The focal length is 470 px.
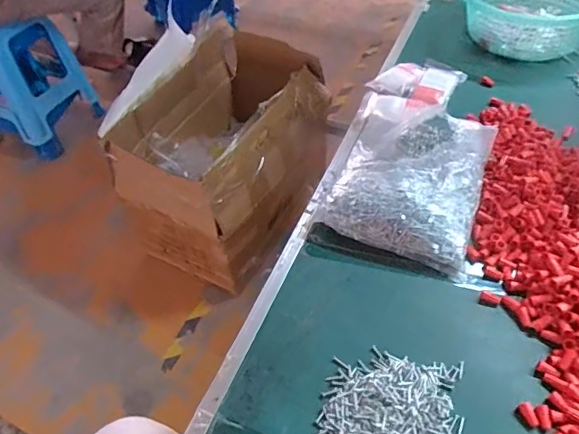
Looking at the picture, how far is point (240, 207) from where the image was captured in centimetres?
122.5

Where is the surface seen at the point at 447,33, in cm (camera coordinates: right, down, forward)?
(32.7, -37.9, 96.4)

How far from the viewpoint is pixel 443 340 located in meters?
0.530

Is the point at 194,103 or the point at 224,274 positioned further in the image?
the point at 194,103

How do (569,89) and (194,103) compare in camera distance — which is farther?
(194,103)

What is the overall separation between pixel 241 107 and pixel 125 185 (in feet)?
1.861

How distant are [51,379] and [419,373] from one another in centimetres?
117.6

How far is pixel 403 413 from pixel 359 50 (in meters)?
2.126

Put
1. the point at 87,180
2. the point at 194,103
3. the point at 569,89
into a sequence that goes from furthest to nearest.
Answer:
the point at 87,180 > the point at 194,103 > the point at 569,89

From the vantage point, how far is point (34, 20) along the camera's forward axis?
1.720 metres

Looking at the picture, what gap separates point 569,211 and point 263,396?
1.532 ft

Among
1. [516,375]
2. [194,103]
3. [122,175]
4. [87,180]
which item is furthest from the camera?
[87,180]

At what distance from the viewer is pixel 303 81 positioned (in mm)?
1402

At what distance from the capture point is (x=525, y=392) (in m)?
0.498

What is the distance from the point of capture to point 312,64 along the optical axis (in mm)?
1470

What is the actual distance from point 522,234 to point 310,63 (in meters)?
1.028

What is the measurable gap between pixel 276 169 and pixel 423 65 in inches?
21.47

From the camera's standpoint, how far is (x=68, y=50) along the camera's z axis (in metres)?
1.933

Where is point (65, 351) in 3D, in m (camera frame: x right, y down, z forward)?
(-0.649, 0.389, 1.356)

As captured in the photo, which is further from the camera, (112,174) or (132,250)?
(132,250)

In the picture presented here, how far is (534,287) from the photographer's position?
55.0cm

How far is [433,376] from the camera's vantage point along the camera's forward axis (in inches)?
19.78

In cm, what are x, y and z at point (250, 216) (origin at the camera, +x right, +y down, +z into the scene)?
(-10.5, -0.1, 126.9)
